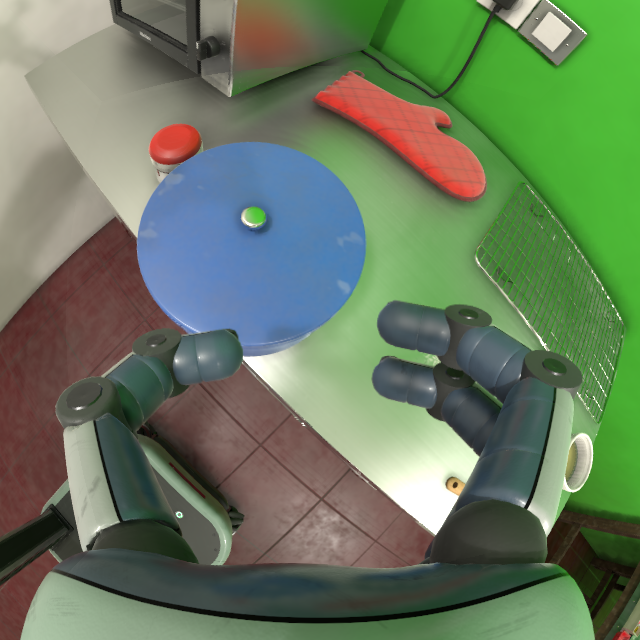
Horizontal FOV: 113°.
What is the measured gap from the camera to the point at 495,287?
413 mm

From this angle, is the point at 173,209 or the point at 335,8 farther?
the point at 335,8

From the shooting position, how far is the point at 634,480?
2.283 feet

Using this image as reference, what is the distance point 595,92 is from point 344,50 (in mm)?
438

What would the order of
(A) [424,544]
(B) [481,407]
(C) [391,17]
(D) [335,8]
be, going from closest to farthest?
(B) [481,407] → (D) [335,8] → (C) [391,17] → (A) [424,544]

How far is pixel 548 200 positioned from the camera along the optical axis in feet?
1.65

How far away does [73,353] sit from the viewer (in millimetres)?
946

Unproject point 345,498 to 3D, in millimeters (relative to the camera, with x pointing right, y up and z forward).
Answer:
(93, -651, 1054)

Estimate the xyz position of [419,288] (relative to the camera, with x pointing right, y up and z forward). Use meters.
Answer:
(0.122, 0.039, 0.382)

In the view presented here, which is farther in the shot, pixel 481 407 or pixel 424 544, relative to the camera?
pixel 424 544

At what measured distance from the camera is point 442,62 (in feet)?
1.47

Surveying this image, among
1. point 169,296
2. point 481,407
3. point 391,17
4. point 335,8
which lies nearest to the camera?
point 481,407

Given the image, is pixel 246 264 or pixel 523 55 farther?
pixel 523 55

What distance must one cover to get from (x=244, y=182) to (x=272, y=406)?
0.92 metres

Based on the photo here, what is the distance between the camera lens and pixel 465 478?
1.113 ft

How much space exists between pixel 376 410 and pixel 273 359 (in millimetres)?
123

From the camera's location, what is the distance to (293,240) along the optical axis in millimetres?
260

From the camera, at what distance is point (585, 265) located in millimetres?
497

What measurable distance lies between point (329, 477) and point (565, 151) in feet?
3.80

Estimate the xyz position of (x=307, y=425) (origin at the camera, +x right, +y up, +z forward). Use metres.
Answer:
(-0.013, -0.112, 0.330)

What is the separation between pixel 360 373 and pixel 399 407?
6.0 cm

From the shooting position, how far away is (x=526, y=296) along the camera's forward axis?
0.43 metres

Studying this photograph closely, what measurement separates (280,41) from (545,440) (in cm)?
50.5
